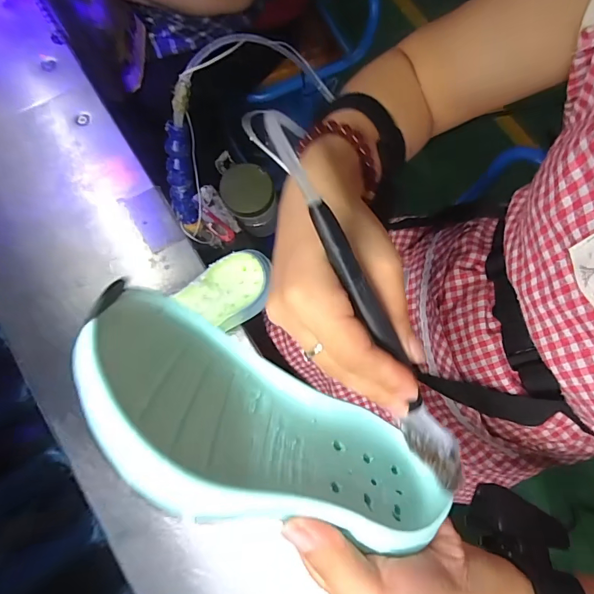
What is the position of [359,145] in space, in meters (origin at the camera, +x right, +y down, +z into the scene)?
(0.040, -0.090, 0.239)

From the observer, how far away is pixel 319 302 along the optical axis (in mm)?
178

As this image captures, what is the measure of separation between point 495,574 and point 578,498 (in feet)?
0.983

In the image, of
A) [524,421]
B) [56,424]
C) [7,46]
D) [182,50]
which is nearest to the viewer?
[524,421]

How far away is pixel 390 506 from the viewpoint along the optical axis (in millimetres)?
214

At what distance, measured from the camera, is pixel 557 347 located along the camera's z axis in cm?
24.2

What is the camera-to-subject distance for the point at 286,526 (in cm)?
18.1

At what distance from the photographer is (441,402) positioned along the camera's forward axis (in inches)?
15.01

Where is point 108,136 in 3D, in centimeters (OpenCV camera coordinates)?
(-25.1, -22.3, 61.8)

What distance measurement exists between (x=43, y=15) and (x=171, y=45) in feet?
0.587

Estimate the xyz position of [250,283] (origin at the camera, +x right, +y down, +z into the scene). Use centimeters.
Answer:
(-5.0, -1.6, 51.9)

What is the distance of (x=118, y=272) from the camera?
22.09 inches

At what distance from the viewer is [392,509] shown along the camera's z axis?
0.212m

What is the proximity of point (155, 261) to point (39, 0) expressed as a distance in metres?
0.471

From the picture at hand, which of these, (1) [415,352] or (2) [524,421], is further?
(2) [524,421]

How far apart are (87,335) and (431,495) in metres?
0.187

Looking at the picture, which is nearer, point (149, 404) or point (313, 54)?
point (149, 404)

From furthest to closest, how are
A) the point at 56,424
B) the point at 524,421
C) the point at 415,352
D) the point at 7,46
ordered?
the point at 7,46 → the point at 56,424 → the point at 524,421 → the point at 415,352

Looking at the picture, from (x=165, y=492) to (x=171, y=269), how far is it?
1.380 feet

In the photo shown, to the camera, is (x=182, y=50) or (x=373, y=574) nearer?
(x=373, y=574)

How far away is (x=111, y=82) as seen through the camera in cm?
82.3

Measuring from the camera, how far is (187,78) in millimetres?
420

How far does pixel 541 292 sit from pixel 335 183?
160mm
